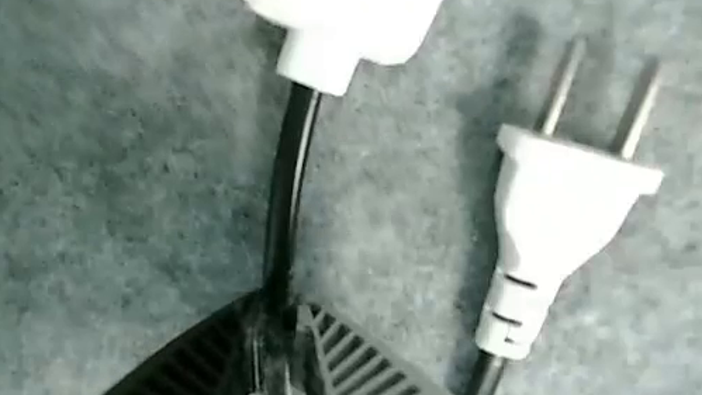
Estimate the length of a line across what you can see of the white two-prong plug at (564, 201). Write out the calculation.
True size ≈ 2.4 cm
Edge pixels: (504, 153), (611, 238)
Size in the image = √((611 - 504)² + (238 - 153)²) = 137 px
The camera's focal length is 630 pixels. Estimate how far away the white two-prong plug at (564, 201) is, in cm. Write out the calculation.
Depth = focal length × true size / size in the image = 630 × 2.4 / 137 = 11.0 cm
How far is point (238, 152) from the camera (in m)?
0.124
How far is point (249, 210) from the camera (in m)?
0.127
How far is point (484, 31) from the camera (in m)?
0.114
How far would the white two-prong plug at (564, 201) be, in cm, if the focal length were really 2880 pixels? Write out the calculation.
Depth = focal length × true size / size in the image = 2880 × 2.4 / 137 = 50.5 cm
